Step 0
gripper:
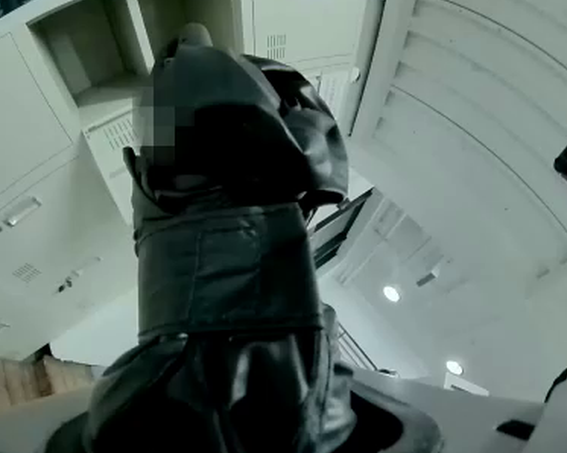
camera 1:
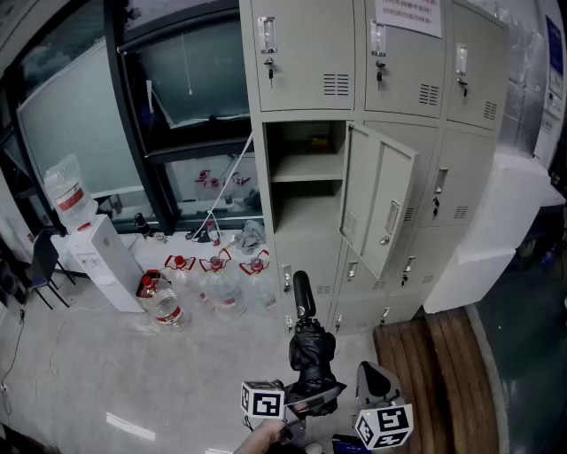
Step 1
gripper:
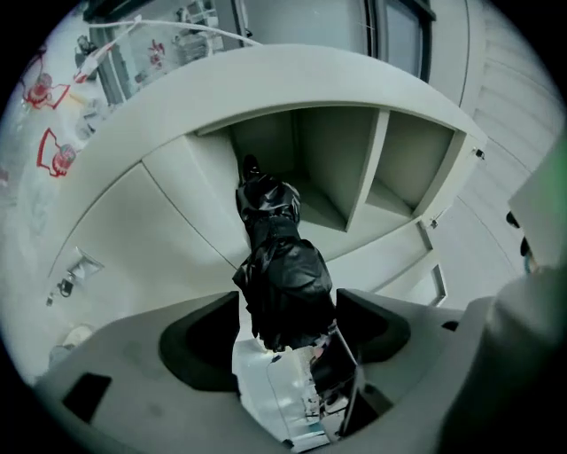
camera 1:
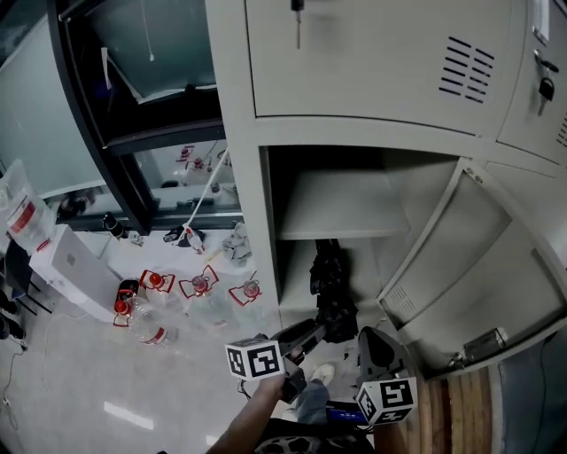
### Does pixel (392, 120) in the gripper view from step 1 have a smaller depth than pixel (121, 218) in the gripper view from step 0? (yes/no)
Yes

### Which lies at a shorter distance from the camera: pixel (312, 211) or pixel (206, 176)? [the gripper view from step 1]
Pixel (206, 176)

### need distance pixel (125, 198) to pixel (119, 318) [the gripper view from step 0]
67.9 centimeters

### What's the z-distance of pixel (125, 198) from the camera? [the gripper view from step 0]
36.2 centimeters

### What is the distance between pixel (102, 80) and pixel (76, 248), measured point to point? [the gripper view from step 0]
57.0 centimeters

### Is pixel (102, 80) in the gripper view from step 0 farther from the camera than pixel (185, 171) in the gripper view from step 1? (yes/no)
Yes

